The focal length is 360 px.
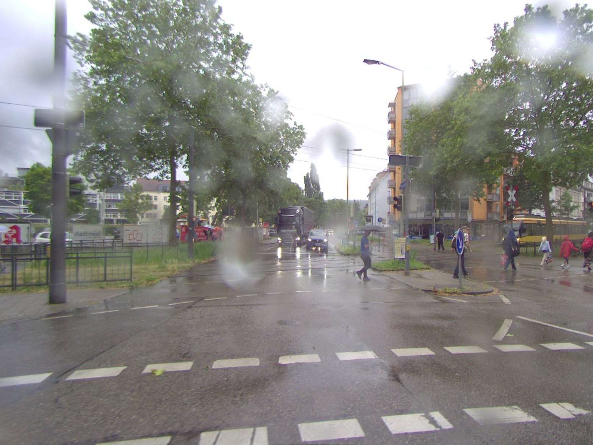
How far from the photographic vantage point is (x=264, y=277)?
37.6 feet

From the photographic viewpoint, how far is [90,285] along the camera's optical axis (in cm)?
1092

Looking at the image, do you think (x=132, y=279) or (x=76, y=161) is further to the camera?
(x=76, y=161)

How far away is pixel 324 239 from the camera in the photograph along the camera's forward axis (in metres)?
30.2

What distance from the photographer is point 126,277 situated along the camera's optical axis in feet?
38.2

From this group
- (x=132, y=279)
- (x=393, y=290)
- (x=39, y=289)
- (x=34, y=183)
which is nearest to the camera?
(x=39, y=289)

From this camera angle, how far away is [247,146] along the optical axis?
83.3 ft

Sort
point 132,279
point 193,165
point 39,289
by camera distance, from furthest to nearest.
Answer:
point 193,165 > point 132,279 > point 39,289

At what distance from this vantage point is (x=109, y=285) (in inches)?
431

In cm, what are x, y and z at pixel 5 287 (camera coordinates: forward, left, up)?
(1045, 787, -171)

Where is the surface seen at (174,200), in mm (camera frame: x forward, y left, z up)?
(25366, 8218, 1431)

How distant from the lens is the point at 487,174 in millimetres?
36484

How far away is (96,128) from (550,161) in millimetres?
24760

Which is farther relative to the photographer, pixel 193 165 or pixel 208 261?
pixel 193 165

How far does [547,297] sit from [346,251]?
17012 mm

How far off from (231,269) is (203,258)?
5.47 metres

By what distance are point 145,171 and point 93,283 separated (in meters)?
19.1

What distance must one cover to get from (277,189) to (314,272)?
8.56m

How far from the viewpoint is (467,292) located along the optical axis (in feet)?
28.9

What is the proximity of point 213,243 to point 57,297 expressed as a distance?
48.1 ft

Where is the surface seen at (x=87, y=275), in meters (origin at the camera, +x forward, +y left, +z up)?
(12.86, 7.06, -1.73)

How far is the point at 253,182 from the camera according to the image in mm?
38241

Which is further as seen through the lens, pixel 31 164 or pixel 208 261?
pixel 31 164
